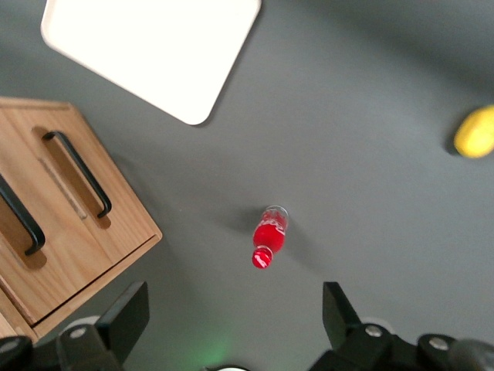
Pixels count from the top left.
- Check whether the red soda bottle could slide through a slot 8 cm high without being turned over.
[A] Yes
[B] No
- [B]
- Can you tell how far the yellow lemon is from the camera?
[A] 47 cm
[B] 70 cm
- [A]
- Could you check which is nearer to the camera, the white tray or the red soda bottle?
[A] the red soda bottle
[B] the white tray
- [A]
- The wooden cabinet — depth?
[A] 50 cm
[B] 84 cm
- [A]
